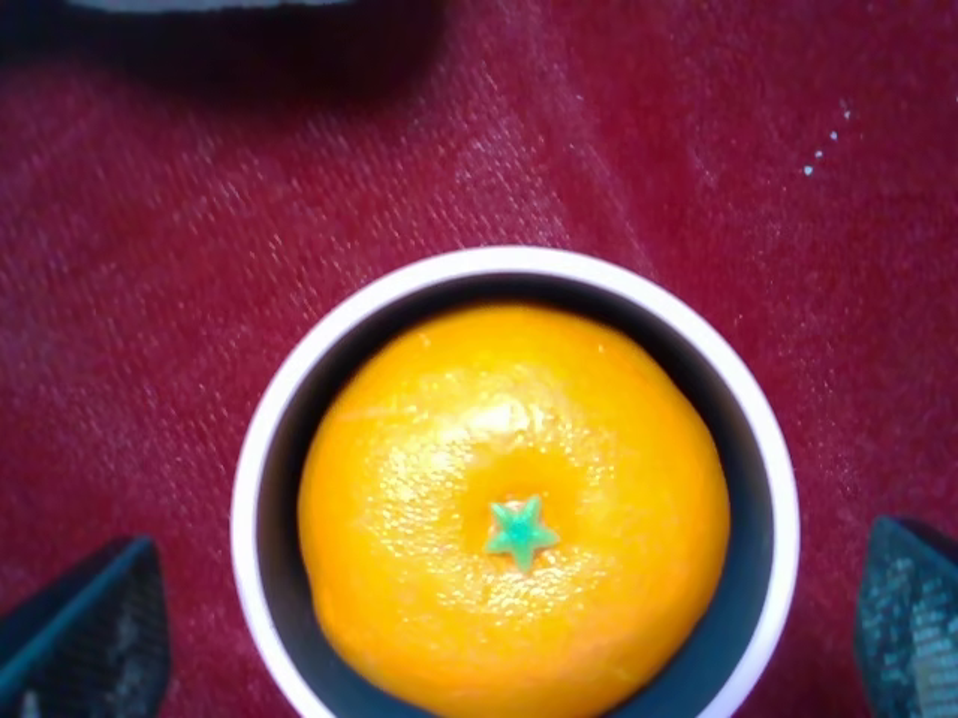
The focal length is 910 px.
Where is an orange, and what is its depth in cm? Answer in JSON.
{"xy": [509, 510], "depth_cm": 13.5}
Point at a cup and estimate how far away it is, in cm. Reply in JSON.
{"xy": [264, 450], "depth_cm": 14.4}
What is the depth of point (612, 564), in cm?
13.5
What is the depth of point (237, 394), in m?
0.20
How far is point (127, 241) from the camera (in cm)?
19.9
